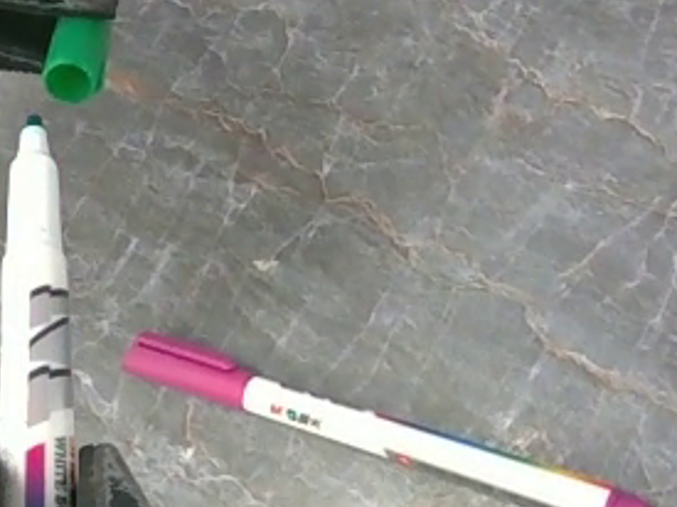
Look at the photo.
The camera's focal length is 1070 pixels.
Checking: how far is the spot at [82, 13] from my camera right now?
About 215 millimetres

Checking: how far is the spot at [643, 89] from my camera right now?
About 298 millimetres

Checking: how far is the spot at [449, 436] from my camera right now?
About 271 millimetres

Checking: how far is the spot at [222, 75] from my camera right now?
About 342 millimetres

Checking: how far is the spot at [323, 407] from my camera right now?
About 282 millimetres

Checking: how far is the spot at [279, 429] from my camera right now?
About 294 millimetres

